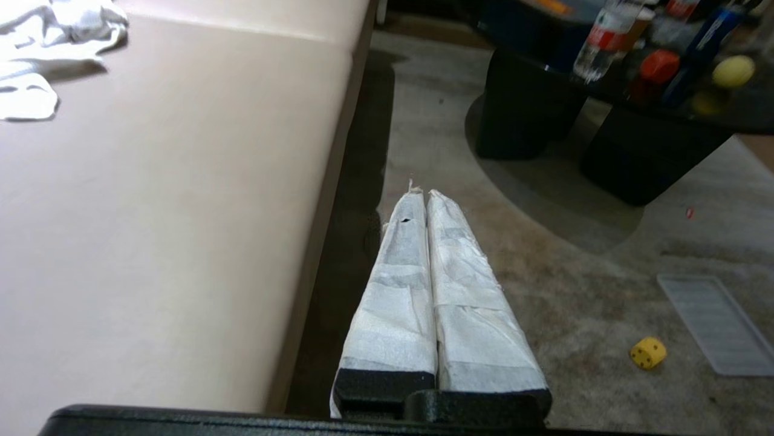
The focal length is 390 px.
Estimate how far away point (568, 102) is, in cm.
114.7
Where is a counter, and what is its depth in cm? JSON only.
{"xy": [744, 114], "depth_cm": 79.5}
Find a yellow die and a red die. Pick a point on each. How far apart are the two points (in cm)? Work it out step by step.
Yellow die: at (647, 352), depth ≈ 83.1 cm
Red die: at (659, 65), depth ≈ 81.6 cm
Difference across the image ≈ 61.2 cm
Depth difference = 83.1 - 81.6 = 1.5 cm
Straight-line distance = sqrt(difference across the image^2 + depth difference^2) = sqrt(61.2^2 + 1.5^2) = 61.2 cm
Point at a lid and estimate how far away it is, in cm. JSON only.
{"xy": [710, 321], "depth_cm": 97.1}
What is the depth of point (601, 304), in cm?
96.0
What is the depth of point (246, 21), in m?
0.781
